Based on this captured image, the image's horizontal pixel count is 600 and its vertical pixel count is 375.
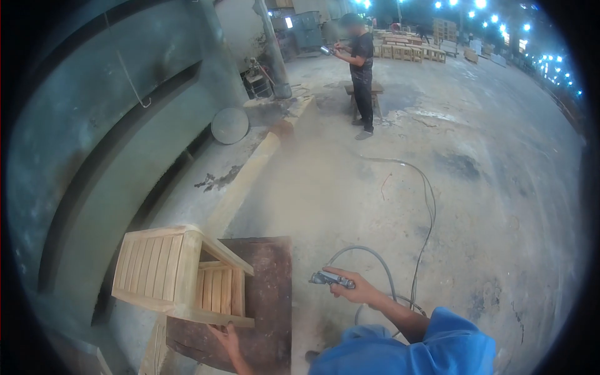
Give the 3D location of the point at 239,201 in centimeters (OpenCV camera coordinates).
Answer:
(-49.9, 10.4, 147.5)

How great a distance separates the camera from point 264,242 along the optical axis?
95.9 centimetres

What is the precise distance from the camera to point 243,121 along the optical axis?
283.2 centimetres

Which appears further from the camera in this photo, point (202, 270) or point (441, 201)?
point (441, 201)

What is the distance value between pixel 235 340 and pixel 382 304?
41.9 cm

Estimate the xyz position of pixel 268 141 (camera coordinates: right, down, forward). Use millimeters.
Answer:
(-331, -467, 1848)

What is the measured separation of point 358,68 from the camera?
1.721 m

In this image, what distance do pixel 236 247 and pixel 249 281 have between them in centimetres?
21.8

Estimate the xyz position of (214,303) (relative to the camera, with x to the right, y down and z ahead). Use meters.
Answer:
(-0.380, 0.501, 0.661)

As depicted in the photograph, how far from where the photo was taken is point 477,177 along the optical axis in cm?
150.9

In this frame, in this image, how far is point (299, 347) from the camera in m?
1.081

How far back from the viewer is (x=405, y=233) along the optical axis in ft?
4.706

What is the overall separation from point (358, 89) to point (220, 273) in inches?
86.38

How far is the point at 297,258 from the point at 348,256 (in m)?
0.416

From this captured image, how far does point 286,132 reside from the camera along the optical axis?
1.933 metres

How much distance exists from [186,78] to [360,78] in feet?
7.362

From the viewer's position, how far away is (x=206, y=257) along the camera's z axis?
110.0 cm

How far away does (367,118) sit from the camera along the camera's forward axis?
7.028ft

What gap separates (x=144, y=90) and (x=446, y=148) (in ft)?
11.934
